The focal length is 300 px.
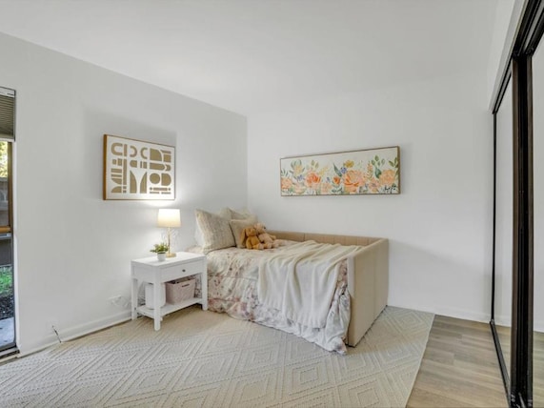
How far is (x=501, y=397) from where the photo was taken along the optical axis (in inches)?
67.9

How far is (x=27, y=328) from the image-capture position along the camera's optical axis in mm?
2392

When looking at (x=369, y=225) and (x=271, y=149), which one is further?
(x=271, y=149)

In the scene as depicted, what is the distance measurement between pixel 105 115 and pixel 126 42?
31.2 inches

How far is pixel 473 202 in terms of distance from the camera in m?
2.83

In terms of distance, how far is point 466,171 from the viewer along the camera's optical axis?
9.39ft

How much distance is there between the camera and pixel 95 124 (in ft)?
9.22

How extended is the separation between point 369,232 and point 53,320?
124 inches

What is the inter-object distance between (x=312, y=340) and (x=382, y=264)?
3.67ft

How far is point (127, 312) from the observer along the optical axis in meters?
3.03

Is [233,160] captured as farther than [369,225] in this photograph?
Yes

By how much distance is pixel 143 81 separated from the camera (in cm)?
317

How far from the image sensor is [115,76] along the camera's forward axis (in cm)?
294

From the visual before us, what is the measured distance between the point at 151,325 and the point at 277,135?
277 cm

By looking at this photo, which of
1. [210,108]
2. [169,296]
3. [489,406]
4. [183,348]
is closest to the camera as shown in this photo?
[489,406]

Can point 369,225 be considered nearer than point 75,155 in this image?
No

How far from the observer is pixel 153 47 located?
8.04 ft

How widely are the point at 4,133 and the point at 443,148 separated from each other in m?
3.83

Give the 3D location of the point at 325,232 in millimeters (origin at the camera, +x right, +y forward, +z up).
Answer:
(682, 3759, -357)

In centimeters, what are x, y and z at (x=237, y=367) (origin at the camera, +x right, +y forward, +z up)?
(-24, 213, -116)

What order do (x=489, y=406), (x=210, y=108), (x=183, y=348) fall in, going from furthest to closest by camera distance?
(x=210, y=108), (x=183, y=348), (x=489, y=406)

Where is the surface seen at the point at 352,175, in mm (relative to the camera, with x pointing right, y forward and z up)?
(951, 3493, 332)

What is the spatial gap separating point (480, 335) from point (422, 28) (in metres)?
2.55
